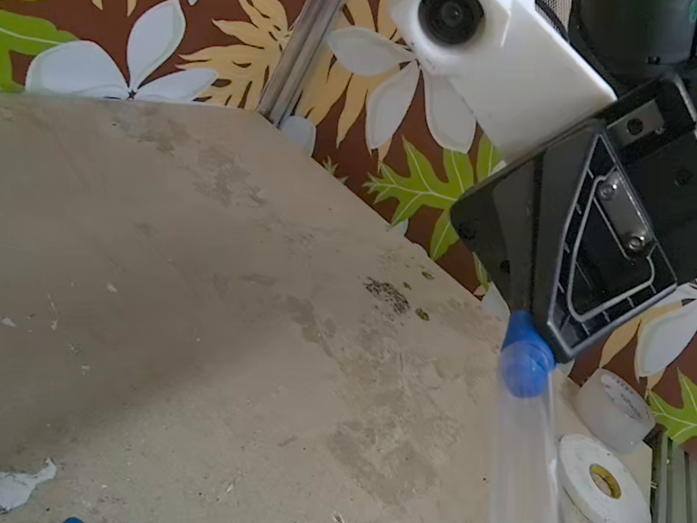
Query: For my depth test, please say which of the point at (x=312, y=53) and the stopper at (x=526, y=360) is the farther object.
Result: point at (x=312, y=53)
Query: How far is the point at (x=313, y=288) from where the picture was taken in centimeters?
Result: 60.9
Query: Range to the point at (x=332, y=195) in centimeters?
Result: 80.6
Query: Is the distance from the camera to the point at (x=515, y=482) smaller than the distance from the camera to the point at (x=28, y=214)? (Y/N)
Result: Y
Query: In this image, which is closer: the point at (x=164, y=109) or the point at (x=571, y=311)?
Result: point at (x=571, y=311)
